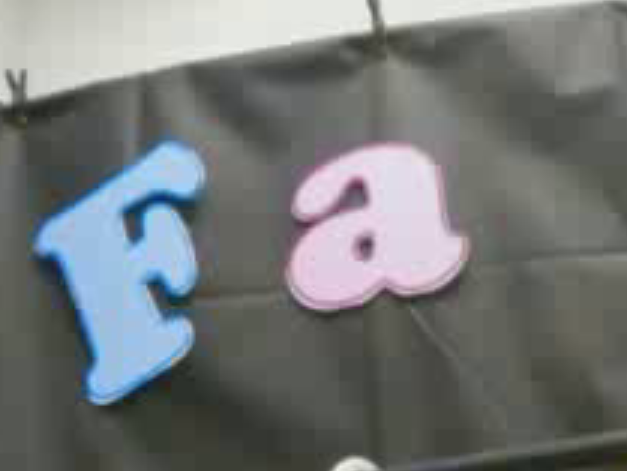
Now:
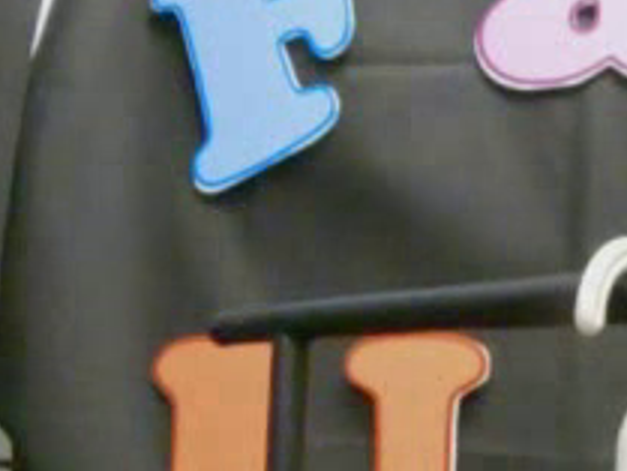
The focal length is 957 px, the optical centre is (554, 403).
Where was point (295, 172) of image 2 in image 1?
[164, 385]
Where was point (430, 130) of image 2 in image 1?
[260, 345]
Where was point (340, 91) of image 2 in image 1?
[191, 320]
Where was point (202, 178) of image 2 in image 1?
[94, 393]
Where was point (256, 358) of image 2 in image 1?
out of view
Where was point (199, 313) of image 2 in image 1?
out of view
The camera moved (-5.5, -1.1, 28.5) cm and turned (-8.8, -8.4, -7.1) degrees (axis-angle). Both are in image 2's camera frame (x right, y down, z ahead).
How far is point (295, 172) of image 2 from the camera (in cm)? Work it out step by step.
In image 1: (164, 385)
Lens distortion: too large to triangulate
Depth ≈ 77.0 cm
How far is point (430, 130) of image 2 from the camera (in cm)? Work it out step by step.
In image 1: (260, 345)
Lens distortion: too large to triangulate
Depth ≈ 75.1 cm
